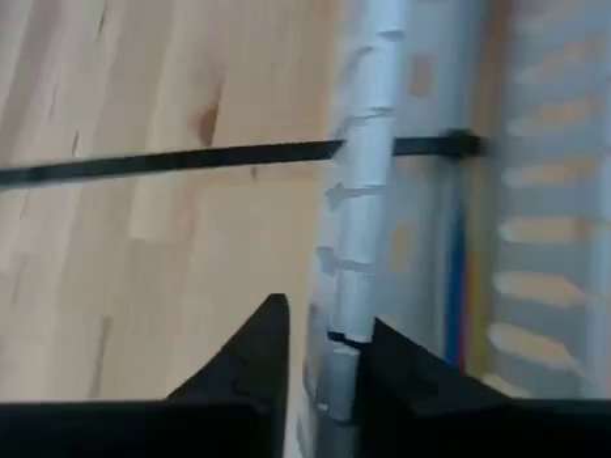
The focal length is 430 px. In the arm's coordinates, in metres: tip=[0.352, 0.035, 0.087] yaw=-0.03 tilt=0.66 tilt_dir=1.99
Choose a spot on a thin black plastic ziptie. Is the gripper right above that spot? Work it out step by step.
Thin black plastic ziptie: at (455, 144)
Spot straight below the gripper: (361, 326)
Offset right in the picture: about 0.048 m
Offset up in the picture: about 0.080 m
Picture right, in the arm's axes = (cos(yaw), sin(yaw)) = (cos(-0.03), sin(-0.03)) = (1.000, -0.030)
Picture up, in the arm's axes = (-sin(yaw), cos(yaw)) = (0.030, 1.000)
Move = offset right * picture right + offset up * picture up = 0.048 * (1.000, -0.030) + 0.080 * (0.030, 1.000) = (0.050, 0.079) m
New position = tip + move = (0.352, 0.035) + (0.050, 0.079) = (0.402, 0.114) m
Distance to move = sqrt(0.050^2 + 0.079^2) = 0.093 m
Lined up (within 0.02 m)? 0.093 >= 0.02, so no
